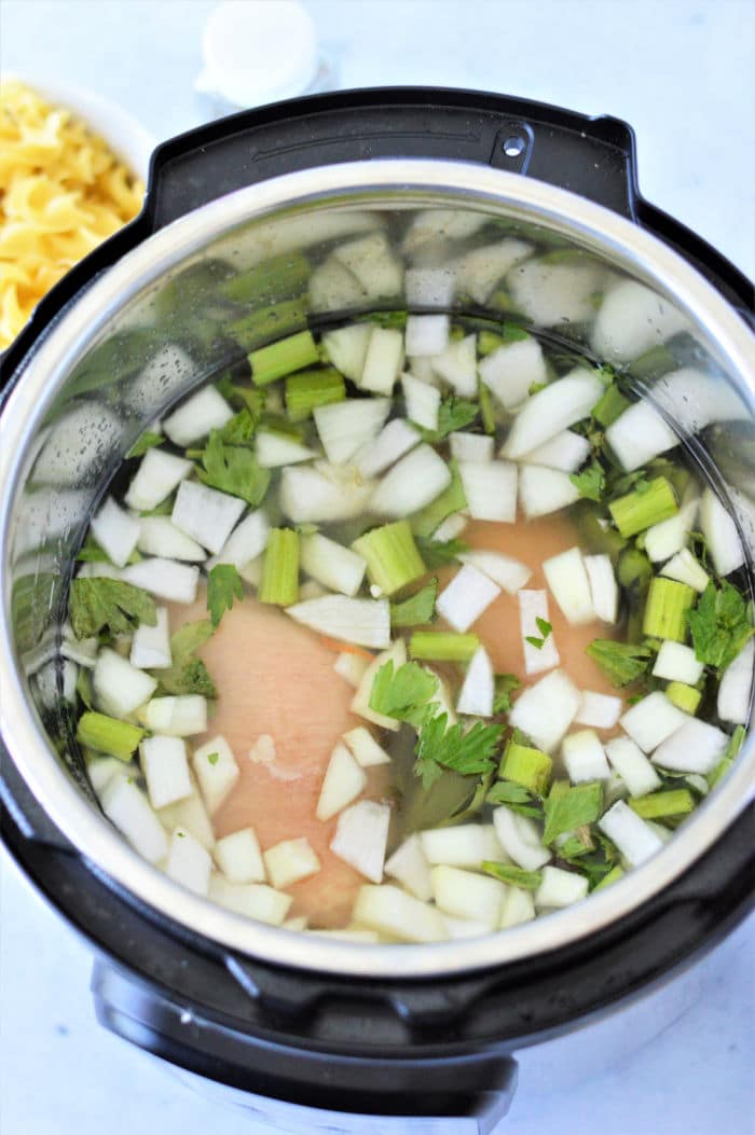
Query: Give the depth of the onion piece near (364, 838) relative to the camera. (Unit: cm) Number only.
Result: 50.1
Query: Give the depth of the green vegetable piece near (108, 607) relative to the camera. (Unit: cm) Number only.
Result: 53.2
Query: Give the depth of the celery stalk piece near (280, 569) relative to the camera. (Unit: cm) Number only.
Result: 53.4
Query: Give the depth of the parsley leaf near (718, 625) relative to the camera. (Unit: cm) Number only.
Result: 51.8
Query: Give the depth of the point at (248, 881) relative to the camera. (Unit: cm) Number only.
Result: 49.5
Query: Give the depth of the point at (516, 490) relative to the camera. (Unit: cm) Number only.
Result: 54.3
